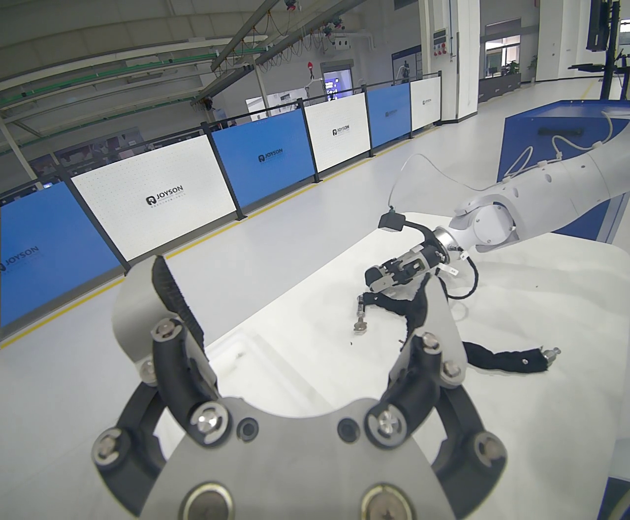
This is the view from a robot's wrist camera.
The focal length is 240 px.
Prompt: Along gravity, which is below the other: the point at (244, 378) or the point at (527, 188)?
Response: The point at (244, 378)

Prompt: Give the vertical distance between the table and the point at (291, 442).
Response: 31.1 centimetres

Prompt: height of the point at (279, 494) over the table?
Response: 31.1 centimetres

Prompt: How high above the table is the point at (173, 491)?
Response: 31.6 centimetres

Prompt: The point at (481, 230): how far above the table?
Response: 14.1 centimetres

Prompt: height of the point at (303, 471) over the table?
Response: 31.0 centimetres

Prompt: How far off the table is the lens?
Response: 37.4 centimetres

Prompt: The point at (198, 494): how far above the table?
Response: 31.5 centimetres

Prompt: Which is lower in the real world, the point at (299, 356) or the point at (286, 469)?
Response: The point at (299, 356)

